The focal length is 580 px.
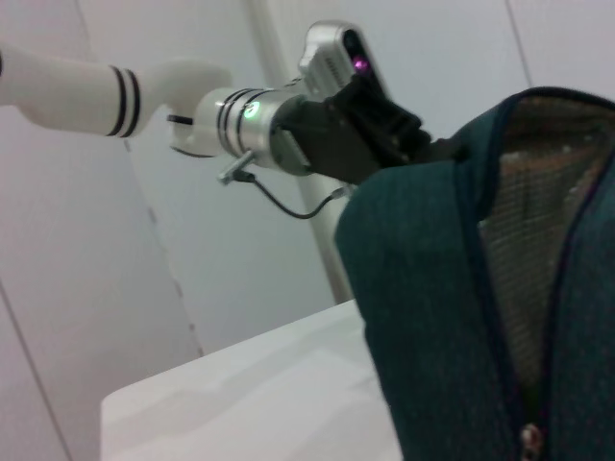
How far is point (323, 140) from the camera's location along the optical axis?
1.200ft

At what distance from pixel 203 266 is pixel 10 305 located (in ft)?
1.460

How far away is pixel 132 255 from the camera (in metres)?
1.404

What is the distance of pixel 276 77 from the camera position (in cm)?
135.7

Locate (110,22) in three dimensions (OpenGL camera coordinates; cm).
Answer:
(-45.4, 47.1, -131.5)

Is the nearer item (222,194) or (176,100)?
(176,100)

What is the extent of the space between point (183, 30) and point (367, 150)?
3.681ft

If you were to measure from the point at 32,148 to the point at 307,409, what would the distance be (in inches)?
42.90

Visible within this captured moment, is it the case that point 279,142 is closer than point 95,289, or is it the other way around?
point 279,142

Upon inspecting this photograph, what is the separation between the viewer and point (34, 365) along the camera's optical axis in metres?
1.383

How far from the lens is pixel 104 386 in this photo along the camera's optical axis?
1408mm

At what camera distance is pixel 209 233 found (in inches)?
55.58

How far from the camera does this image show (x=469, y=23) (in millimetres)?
726

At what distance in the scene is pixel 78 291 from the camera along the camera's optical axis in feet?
4.547

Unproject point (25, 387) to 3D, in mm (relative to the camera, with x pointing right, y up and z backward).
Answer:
(-677, -364, -1379)

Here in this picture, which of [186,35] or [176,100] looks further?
[186,35]

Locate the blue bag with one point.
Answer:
(432, 317)

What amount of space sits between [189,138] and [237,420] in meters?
0.259
